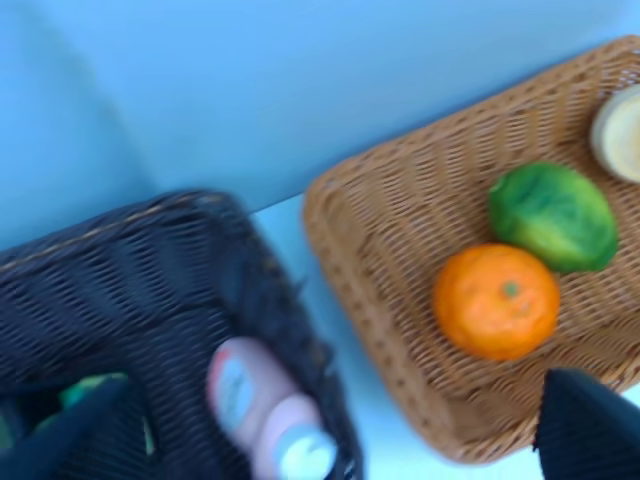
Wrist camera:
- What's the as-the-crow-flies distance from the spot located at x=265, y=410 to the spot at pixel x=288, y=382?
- ~1.9 cm.
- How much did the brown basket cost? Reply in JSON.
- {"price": null, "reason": "can't tell from the photo"}
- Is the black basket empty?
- No, there are things in it, including a bottle.
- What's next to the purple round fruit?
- The round fruit is orange; a green item is beside it.
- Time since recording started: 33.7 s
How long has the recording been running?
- The recording has been running for 33.7 seconds.
